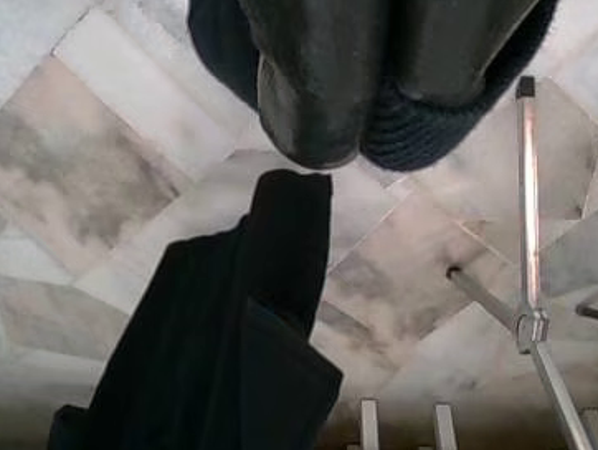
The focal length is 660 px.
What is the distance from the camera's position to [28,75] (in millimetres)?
997

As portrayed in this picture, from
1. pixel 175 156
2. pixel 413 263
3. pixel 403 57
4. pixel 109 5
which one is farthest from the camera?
pixel 413 263

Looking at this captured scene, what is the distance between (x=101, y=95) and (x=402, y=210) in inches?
21.09

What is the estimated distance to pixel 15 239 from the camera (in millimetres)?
1261

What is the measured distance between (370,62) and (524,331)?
934 mm

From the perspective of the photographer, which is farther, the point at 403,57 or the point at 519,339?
the point at 519,339

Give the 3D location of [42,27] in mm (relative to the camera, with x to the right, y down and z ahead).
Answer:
(-357, -277, 940)

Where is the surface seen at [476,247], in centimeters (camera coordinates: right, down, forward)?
(33.9, 4.2, 124.2)

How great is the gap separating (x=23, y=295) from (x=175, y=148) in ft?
1.744

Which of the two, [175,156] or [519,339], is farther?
[175,156]

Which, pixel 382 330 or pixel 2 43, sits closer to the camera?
pixel 2 43

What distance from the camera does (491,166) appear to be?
1.095 meters

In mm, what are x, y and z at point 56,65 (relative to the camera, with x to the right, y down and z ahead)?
(-351, -233, 983)

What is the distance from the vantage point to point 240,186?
3.762 feet

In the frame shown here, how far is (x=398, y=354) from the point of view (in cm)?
150.9

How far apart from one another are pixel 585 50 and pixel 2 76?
0.863 metres

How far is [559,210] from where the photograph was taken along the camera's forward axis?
1.168m

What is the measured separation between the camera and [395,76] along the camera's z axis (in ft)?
0.233

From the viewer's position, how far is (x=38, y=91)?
1018 millimetres

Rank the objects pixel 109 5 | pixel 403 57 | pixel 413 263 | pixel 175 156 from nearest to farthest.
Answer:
pixel 403 57
pixel 109 5
pixel 175 156
pixel 413 263

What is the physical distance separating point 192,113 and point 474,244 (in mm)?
575

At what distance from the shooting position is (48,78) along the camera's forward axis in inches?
39.38

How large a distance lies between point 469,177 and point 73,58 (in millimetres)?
654
